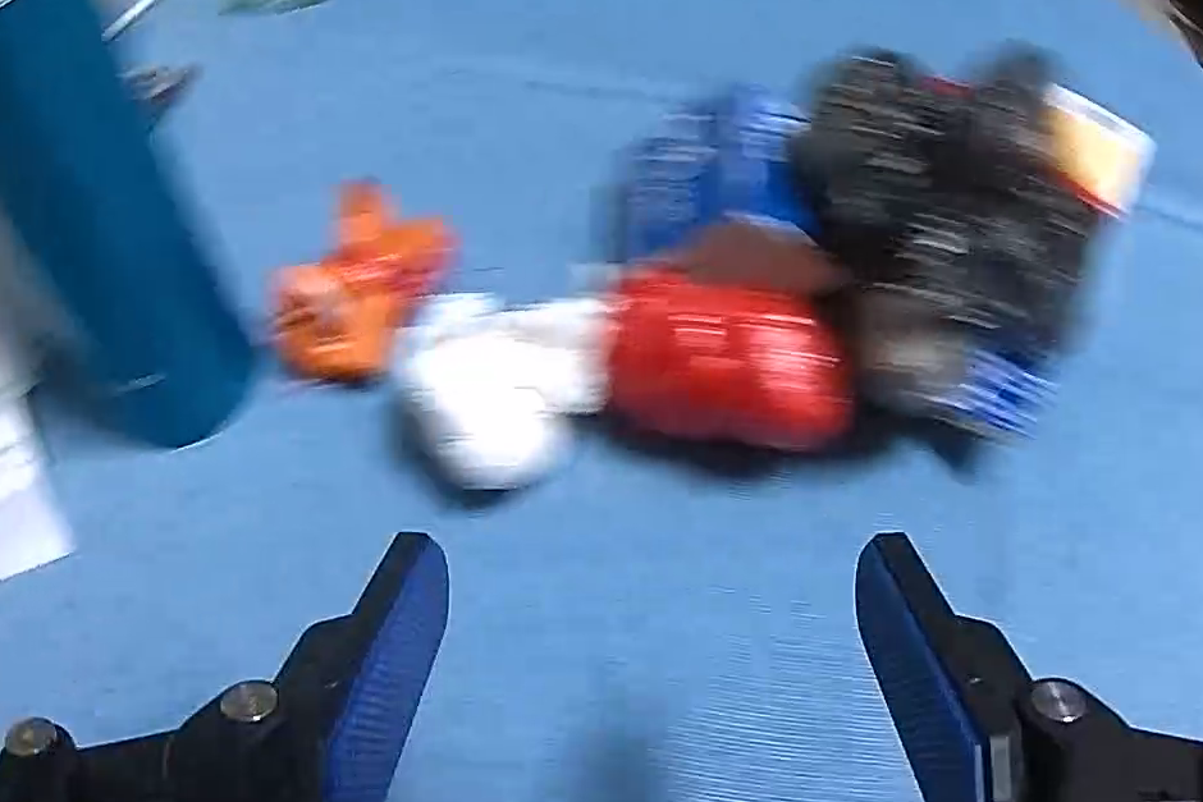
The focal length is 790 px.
**With y measured upward from the image's bottom edge, which of the teal bottle located at (47, 159) or the orange wrapper located at (361, 287) comes first when sorting by y ascending?**
the orange wrapper

**If the image were rotated 180 degrees, which side would the teal bottle located at (47, 159) be on, right or left?**
right

**Hauling the teal bottle located at (47, 159) over to the red wrapper located at (732, 363), which side of the teal bottle located at (47, 159) is the leading side, left or right?**
right

**To get the orange wrapper located at (361, 287) sharp after focusing on the teal bottle located at (47, 159), would the focus have to move farther out?**
yes

**Turn the image a quarter turn counterclockwise. Which of the teal bottle located at (47, 159) or the red wrapper located at (732, 363) would then be further left?**
the teal bottle

